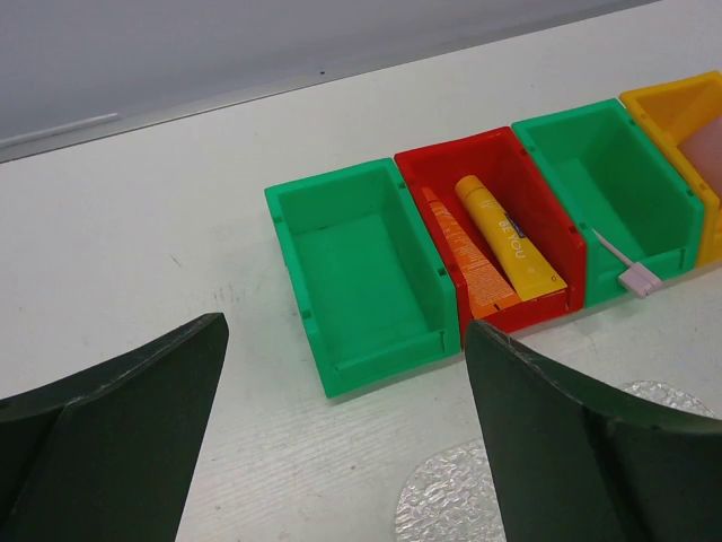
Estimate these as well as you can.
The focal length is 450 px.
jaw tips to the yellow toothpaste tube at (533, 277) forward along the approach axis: 6.6 inches
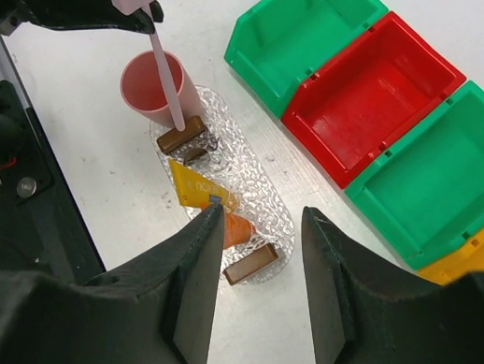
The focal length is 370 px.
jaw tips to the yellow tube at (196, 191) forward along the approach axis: 5.2 inches
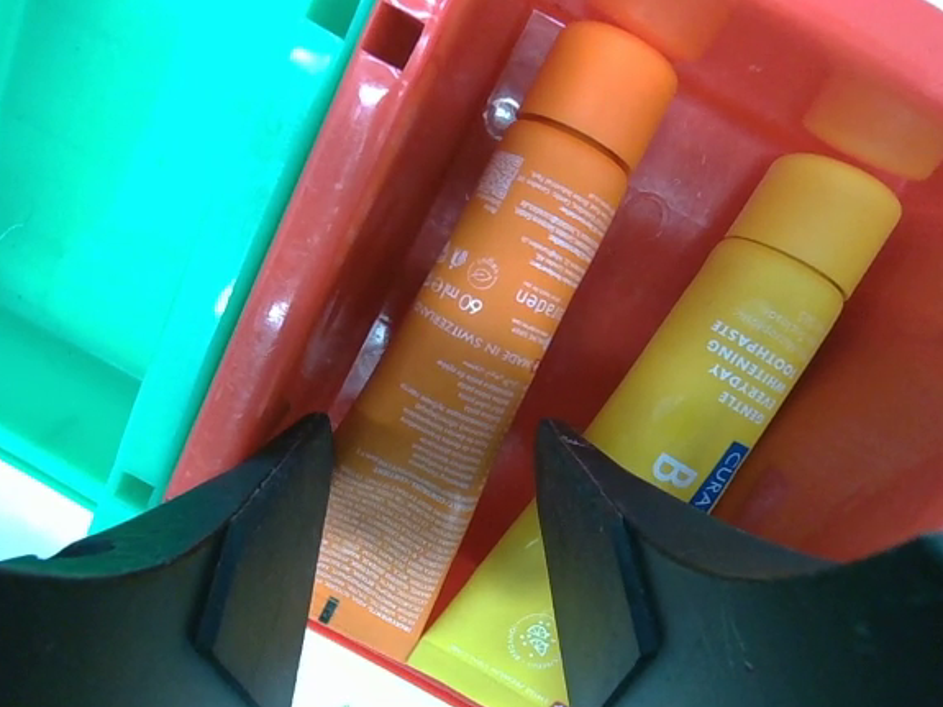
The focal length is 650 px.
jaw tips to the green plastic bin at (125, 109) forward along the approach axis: 3.1 inches
